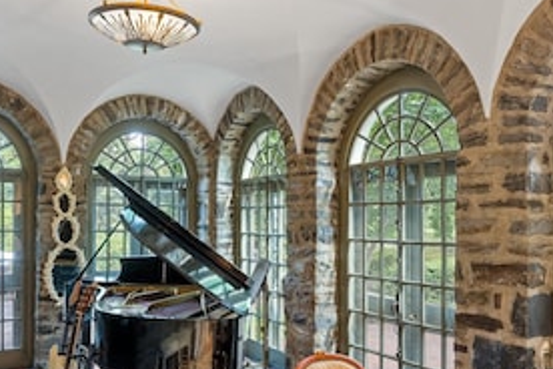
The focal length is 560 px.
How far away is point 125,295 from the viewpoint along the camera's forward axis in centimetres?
431

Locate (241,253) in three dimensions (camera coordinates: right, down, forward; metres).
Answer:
(-0.41, 0.79, 6.29)

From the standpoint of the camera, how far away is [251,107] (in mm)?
5569

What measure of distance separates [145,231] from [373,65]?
6.62ft

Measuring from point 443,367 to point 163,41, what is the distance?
2.78 metres

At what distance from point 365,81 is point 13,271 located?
12.7ft

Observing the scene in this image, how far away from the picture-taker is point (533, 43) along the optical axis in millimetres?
3154

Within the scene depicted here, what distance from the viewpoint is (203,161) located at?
20.9 feet

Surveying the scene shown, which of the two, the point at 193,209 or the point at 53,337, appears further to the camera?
the point at 193,209

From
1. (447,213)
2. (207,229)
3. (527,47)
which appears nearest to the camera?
(527,47)

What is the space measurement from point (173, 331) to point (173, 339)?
1.7 inches

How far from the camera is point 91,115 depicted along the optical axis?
18.5ft

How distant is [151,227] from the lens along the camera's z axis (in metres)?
3.52

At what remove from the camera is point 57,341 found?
5.33 m

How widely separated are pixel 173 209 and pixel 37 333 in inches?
77.7

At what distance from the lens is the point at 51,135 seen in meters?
5.47

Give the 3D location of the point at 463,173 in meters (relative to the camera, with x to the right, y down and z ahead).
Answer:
(1.14, -0.06, 3.54)

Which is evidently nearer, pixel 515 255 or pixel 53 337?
pixel 515 255

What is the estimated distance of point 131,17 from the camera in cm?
272

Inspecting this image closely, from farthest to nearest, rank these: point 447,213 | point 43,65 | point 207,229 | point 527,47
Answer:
1. point 207,229
2. point 43,65
3. point 447,213
4. point 527,47

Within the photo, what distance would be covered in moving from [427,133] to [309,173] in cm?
112

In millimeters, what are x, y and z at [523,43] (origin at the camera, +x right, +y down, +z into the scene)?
(1327, -754, 3192)
